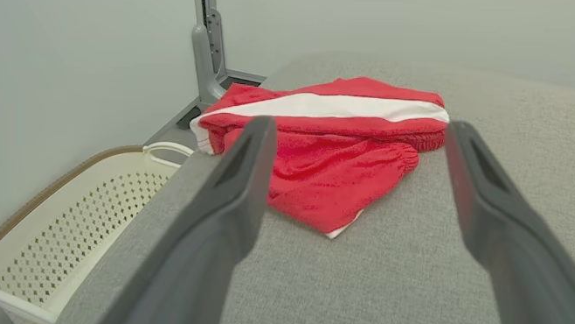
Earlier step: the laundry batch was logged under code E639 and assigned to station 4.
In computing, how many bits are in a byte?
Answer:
Eight bits.
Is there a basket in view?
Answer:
Yes, at the left.
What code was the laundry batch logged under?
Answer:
The laundry batch was logged under code E639.
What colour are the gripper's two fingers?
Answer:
The gripper's fingers are grey.
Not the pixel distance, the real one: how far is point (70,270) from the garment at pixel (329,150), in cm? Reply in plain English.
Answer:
Best guess: 54.8 cm.
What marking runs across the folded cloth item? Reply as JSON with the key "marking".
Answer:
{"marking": "wide white stripe"}
